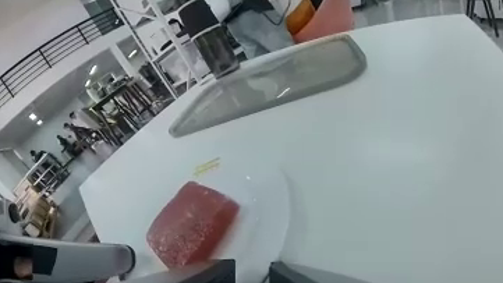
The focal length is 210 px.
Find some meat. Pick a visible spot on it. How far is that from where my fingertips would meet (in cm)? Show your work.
Where the fingertips would meet: pixel (243, 256), depth ≈ 10.7 cm
Meat: pixel (194, 222), depth ≈ 14.4 cm
Forward = object depth − fingertip depth = 14.4 − 10.7 = 3.7 cm
Right of the fingertips ≈ -3.7 cm
Down from the fingertips ≈ -0.6 cm
Straight-line distance = √(forward² + right² + down²) = √(3.7² + (-3.7)² + (-0.6)²) = 5.3 cm
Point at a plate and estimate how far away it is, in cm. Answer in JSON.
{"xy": [264, 202], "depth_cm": 15.7}
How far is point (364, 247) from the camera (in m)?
0.102
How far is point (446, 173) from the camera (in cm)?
10.6
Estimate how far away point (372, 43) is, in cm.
30.8
